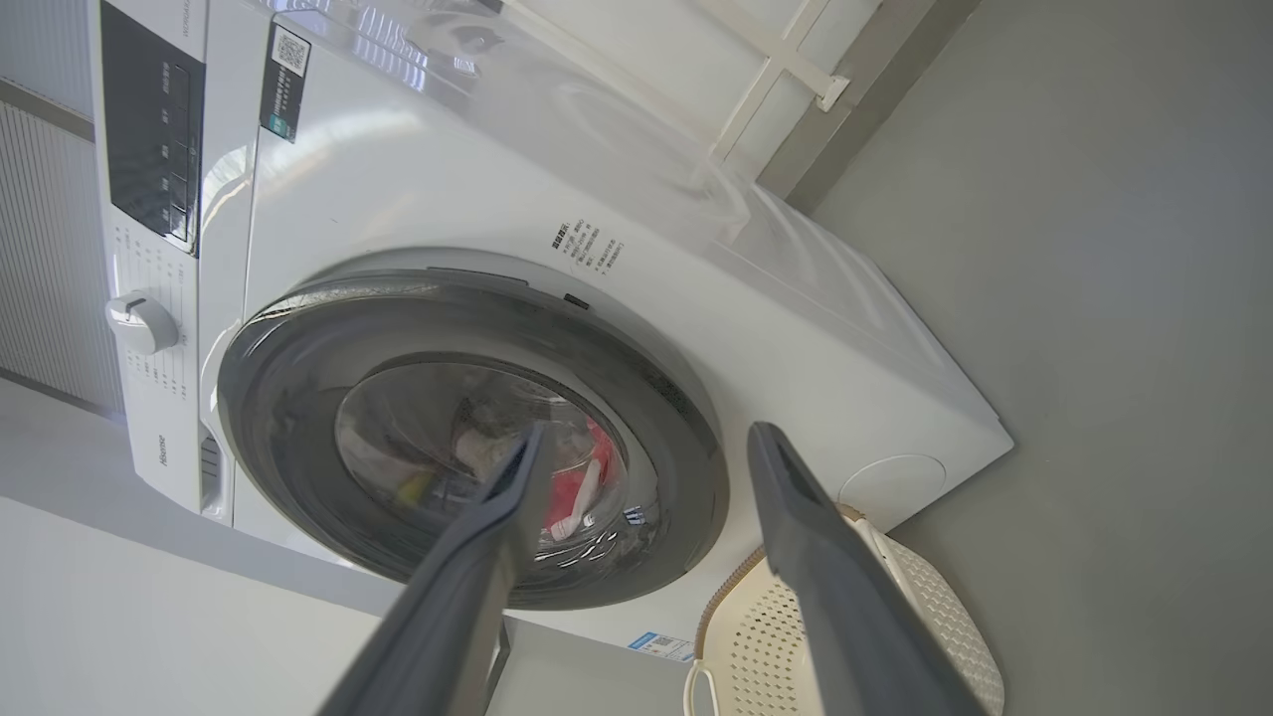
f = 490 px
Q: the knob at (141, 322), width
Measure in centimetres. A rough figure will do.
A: 5
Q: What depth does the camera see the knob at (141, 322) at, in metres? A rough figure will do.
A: 0.38
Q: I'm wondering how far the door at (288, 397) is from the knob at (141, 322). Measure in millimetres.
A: 138
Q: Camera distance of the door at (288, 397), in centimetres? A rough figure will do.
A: 39
